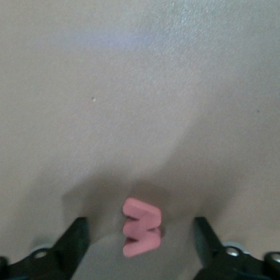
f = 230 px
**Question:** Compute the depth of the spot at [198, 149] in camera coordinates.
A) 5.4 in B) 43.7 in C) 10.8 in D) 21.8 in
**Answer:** A

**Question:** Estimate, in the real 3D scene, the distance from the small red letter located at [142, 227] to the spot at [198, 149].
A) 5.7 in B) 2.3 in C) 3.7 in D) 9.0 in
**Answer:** B

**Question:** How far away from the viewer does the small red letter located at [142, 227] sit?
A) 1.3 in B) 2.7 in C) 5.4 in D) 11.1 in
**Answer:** C

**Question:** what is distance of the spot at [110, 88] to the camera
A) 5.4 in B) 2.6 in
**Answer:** A

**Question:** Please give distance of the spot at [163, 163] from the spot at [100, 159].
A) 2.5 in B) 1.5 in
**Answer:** B

